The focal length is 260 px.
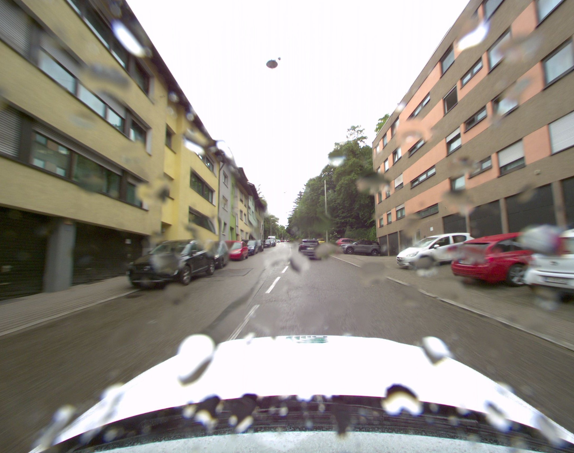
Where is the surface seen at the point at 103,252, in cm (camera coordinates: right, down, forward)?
(-719, 104, 1067)

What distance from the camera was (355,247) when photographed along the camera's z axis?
86.3 ft

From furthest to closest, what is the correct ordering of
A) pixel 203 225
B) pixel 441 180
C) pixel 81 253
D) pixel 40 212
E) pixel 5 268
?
pixel 203 225 → pixel 441 180 → pixel 81 253 → pixel 40 212 → pixel 5 268

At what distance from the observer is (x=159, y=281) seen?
871 cm

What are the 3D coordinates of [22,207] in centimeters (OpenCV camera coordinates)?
(-682, -46, 719)

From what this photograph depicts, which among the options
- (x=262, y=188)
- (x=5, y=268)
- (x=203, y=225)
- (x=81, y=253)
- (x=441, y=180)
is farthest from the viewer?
(x=262, y=188)

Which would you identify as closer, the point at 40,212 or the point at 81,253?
the point at 40,212

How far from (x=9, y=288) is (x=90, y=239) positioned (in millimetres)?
3071

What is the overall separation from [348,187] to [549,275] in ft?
101

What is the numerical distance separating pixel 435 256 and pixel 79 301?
1341cm

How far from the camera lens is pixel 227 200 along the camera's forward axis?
97.2 ft

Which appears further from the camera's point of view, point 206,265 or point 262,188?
point 262,188

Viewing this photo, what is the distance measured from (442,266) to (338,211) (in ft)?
87.7

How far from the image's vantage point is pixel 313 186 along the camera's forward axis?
5337cm

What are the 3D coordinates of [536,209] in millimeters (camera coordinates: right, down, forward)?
(10395, -714, 10178)

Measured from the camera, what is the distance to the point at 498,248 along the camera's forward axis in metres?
7.01

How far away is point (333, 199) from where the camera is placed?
39.5 meters

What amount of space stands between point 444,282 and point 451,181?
398 inches

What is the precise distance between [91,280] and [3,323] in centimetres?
493

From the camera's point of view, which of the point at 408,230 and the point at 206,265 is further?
the point at 408,230

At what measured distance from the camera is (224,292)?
25.4ft

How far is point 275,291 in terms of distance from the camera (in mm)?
7654

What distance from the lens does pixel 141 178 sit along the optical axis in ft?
41.8
